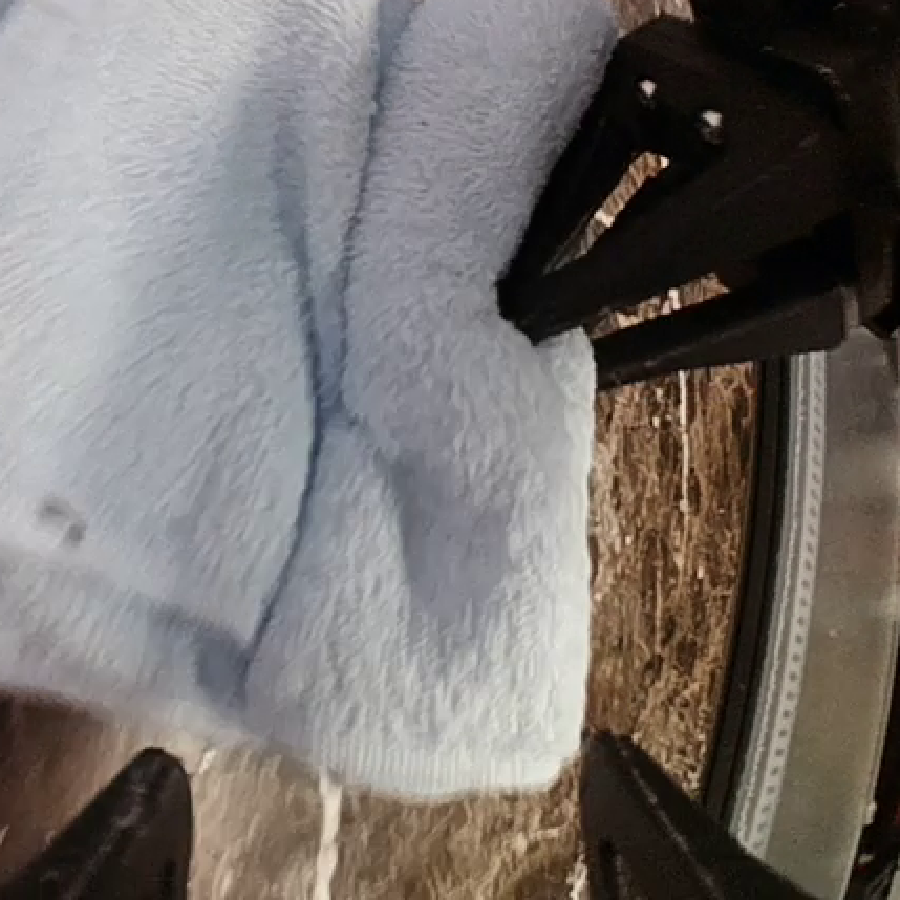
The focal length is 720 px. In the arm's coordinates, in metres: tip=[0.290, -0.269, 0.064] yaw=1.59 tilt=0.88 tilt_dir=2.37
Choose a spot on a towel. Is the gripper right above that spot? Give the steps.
Towel: pixel (133, 401)
Going straight down, the gripper lands at: (262, 728)
Offset right in the image ≈ -0.018 m
Offset up in the image ≈ 0.059 m
Image right, in the arm's axes = (cos(yaw), sin(yaw)) = (cos(1.59), sin(1.59)) = (-0.019, 1.000)
Image up, in the arm's axes = (-sin(yaw), cos(yaw)) = (-1.000, -0.019)
Move = offset right × image right + offset up × image up = -0.018 × (-0.019, 1.000) + 0.059 × (-1.000, -0.019) = (-0.059, -0.019) m
New position = tip + move = (0.290, -0.269) + (-0.059, -0.019) = (0.231, -0.288) m
Length of the move = √((-0.059)² + (-0.019)²) = 0.062 m
Lined up (within 0.02 m)? 0.062 ≥ 0.02, so no
